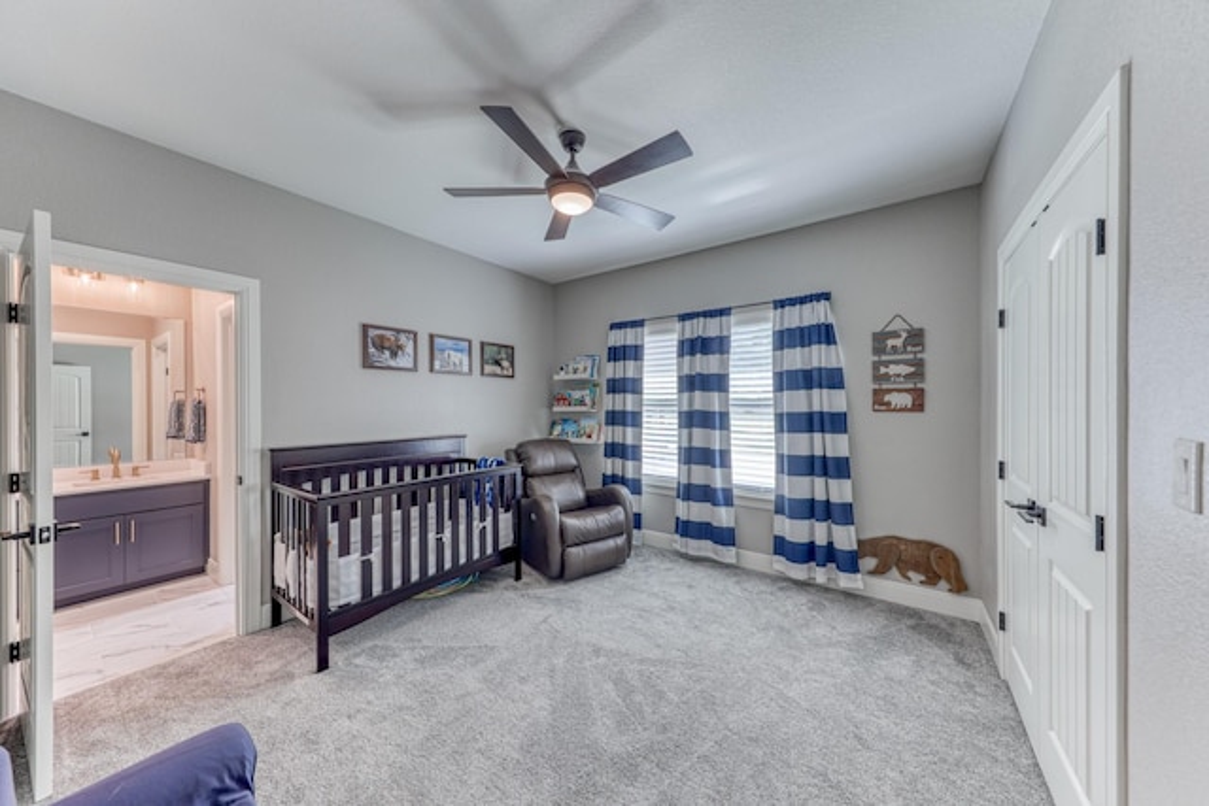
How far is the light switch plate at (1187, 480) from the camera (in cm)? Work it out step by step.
Endpoints: (1188, 438), (1188, 512)
Real size: about 13.3 cm
Apparent size = 512 - 438 = 74 px
Focal length: about 480 px
Depth = focal length * real size / apparent size = 480 * 13.3 / 74 = 86.3 cm
